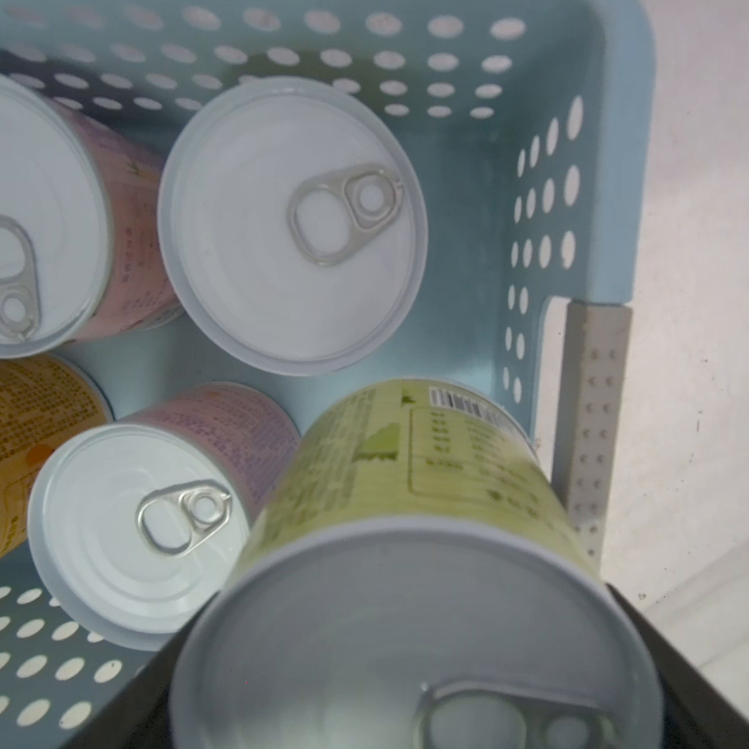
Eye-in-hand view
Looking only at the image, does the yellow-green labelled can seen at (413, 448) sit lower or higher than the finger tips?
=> higher
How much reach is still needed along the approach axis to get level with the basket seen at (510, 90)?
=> about 9.3cm
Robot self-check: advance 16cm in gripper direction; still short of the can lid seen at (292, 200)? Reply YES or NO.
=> NO
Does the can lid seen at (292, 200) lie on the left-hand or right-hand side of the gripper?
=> left
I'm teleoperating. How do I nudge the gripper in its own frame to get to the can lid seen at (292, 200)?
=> left by 3.4cm; up by 7.4cm; forward by 6.4cm
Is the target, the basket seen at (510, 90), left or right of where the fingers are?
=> right
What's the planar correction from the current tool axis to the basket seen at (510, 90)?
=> right by 3.1cm; up by 10.2cm
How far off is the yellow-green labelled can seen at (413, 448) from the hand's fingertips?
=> about 4.2cm
